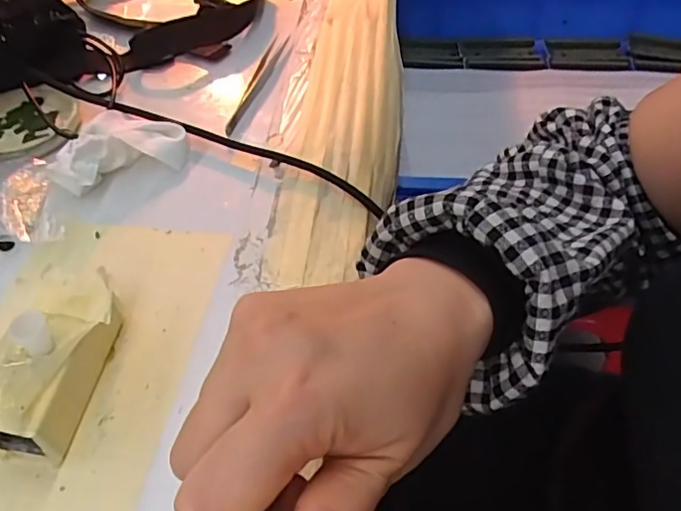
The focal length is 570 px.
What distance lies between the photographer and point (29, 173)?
352 millimetres

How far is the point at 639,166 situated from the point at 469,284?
15.3cm

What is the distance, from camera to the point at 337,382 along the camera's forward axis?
16.6 cm

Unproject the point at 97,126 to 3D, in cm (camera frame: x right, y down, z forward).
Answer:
(-15.6, -8.3, 36.3)

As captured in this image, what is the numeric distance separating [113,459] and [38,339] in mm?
62

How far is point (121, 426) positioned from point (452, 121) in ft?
1.772

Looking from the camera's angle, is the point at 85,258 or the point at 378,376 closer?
the point at 378,376

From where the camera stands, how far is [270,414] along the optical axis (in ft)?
0.522

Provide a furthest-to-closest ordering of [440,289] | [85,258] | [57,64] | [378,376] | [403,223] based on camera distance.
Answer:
[57,64] > [85,258] > [403,223] > [440,289] > [378,376]

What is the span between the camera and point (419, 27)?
748mm

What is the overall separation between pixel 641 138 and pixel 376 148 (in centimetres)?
15.3

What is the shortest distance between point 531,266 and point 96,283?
193 mm

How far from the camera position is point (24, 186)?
1.122ft

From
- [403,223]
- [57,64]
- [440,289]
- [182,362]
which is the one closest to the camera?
[440,289]

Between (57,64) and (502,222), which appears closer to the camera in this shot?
(502,222)

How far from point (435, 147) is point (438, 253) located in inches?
17.62

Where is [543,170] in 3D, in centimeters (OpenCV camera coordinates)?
(10.2, -4.3, 29.7)

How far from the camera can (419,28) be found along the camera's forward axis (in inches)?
29.45

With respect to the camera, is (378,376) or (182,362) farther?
(182,362)

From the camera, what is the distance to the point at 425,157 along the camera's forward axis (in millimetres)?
672

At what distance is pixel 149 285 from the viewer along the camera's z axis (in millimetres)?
307

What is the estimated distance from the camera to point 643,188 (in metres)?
0.313

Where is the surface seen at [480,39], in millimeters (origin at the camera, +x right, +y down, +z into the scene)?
(184, -284, 766)
